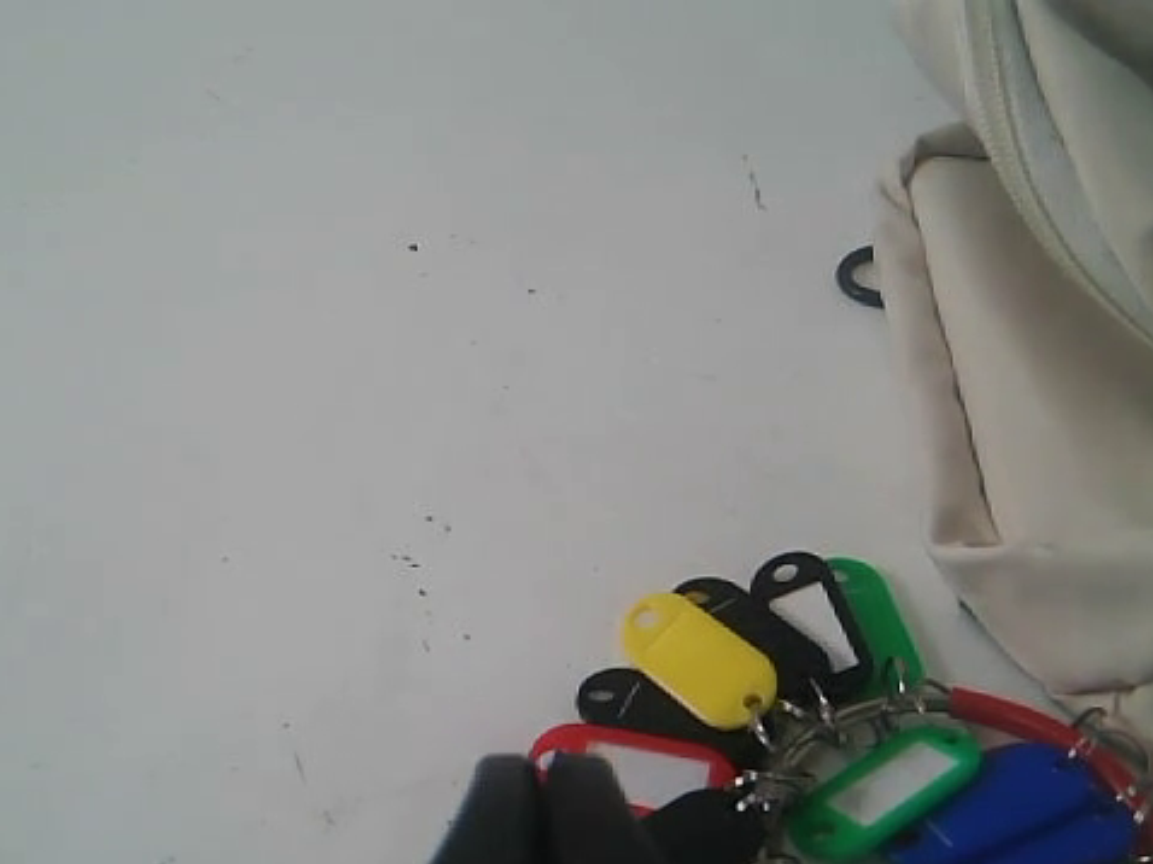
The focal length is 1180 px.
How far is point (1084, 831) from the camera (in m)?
0.242
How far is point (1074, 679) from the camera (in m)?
0.269
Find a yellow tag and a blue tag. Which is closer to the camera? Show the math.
Yellow tag: at (698, 657), depth ≈ 28.0 cm
Blue tag: at (1028, 785), depth ≈ 25.2 cm
Compare the depths: 25.2 < 28.0
Answer: blue tag
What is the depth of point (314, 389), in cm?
38.1
